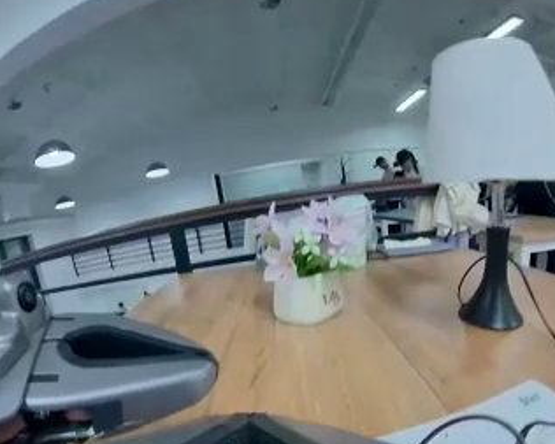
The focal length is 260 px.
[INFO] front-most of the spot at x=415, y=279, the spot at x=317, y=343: The spot at x=317, y=343.
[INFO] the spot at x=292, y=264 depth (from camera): 14 inches.
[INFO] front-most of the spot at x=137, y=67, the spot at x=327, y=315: The spot at x=327, y=315.
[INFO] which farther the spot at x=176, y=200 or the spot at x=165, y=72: The spot at x=176, y=200.
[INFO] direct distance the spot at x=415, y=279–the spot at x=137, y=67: 158 inches.
